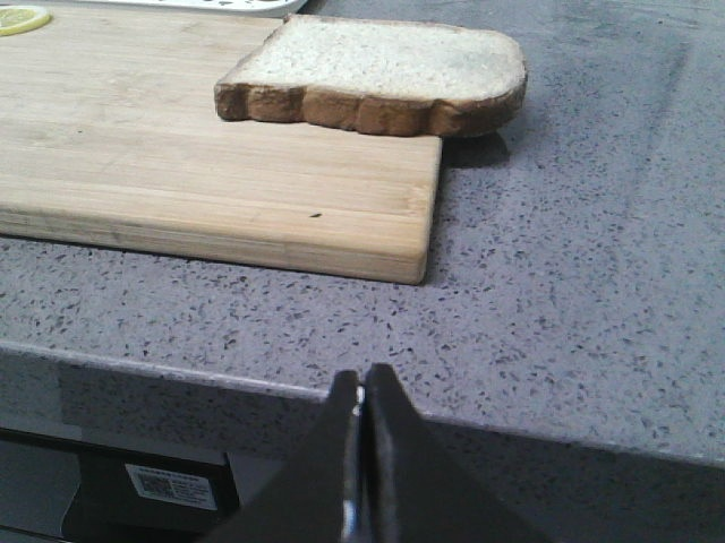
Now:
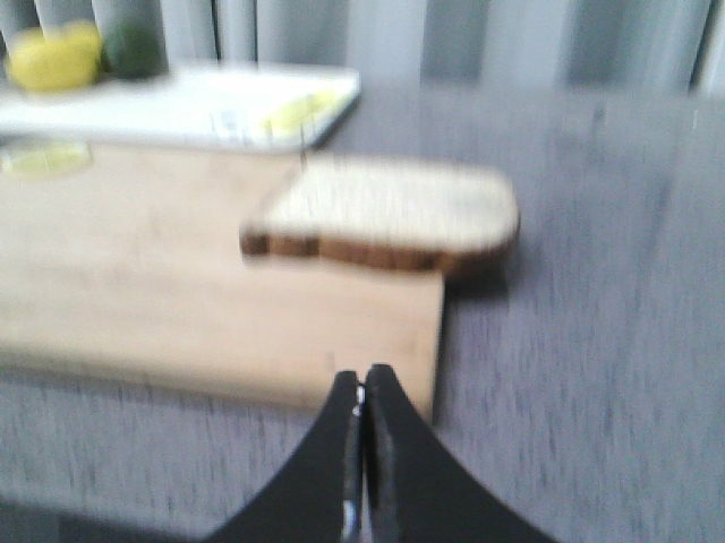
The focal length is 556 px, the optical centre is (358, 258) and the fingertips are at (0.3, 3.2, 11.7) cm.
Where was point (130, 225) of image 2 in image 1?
[96, 84]
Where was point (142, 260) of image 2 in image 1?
[108, 120]
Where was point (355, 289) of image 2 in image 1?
[342, 147]
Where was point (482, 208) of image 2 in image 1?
[486, 63]
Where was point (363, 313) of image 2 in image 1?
[351, 172]
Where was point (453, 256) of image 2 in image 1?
[452, 111]
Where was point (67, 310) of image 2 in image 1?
[26, 169]
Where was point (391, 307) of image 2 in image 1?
[382, 165]
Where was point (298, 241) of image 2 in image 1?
[280, 98]
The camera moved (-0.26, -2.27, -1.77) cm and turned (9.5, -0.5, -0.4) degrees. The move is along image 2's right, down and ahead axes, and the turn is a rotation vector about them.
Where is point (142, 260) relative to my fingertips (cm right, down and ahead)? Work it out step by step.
Same point in image 1: (108, 120)
Lens distortion: small
Corrected for the turn = (108, 120) rotated by (-9.5, 0.5, 0.4) degrees = (121, 214)
Disparity in y = 214 - 260 = -46 px
Pixels from centre = 214 - 258 = -44 px
Depth = (focal length * move down - pixels from centre * move ahead) / disparity = (556 * (-2.27) - (-44) * (-1.77)) / (-46) = (-1262.12 - 77.88) / (-46) = -1340 / (-46) = 29.1 cm
Right of the camera = (x - centre x) * depth / focal length = (142 - 358) * 29.1 / 556 = -11.3 cm
Down from the camera = (y - centre y) * depth / focal length = (260 - 258) * 29.1 / 556 = 0.1 cm
Offset = (right, down, depth) - fingertips = (-11.3, 0.1, 29.1) - (0.3, 3.2, 11.7) = (-11.6, -3.1, 17.4) cm
If I closed now, would that point be between the fingertips? no
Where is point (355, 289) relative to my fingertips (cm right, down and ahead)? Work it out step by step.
Same point in image 1: (342, 147)
Lens distortion: small
Corrected for the turn = (342, 147) rotated by (-9.5, 0.5, 0.4) degrees = (348, 241)
Disparity in y = 241 - 289 = -48 px
Pixels from centre = 241 - 258 = -17 px
Depth = (focal length * move down - pixels from centre * move ahead) / disparity = (556 * (-2.27) - (-17) * (-1.77)) / (-48) = (-1262.12 - 30.09) / (-48) = -1292.21 / (-48) = 26.9 cm
Right of the camera = (x - centre x) * depth / focal length = (355 - 358) * 26.9 / 556 = -0.1 cm
Down from the camera = (y - centre y) * depth / focal length = (289 - 258) * 26.9 / 556 = 1.5 cm
Offset = (right, down, depth) - fingertips = (-0.1, 1.5, 26.9) - (0.3, 3.2, 11.7) = (-0.4, -1.7, 15.2) cm
If I closed now, would that point be between the fingertips? no
